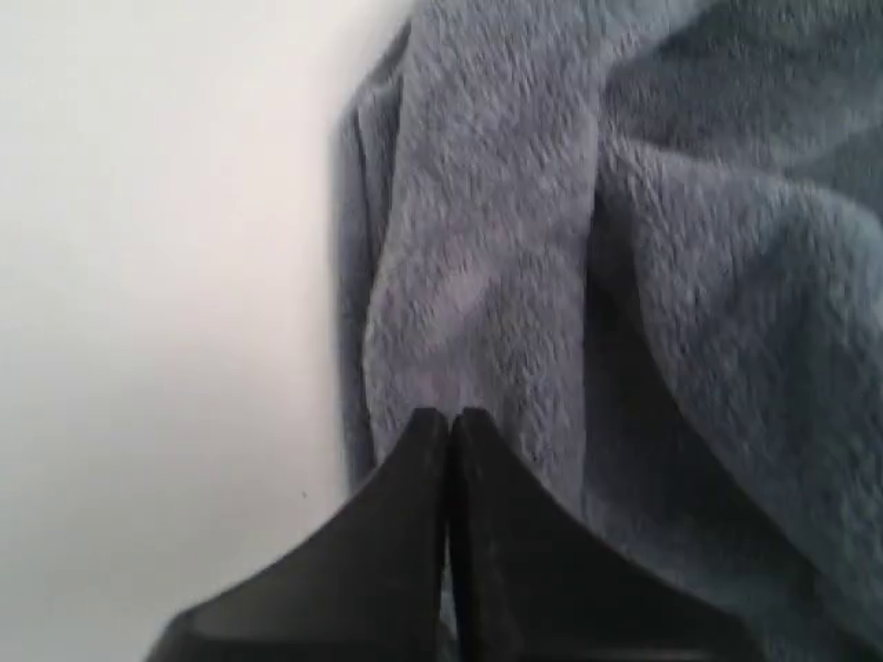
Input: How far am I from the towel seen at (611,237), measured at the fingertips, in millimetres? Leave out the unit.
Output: 97
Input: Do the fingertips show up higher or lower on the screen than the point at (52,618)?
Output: higher
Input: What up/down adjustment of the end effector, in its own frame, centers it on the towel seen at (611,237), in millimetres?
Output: up by 25
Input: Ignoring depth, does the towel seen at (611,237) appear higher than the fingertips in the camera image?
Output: yes
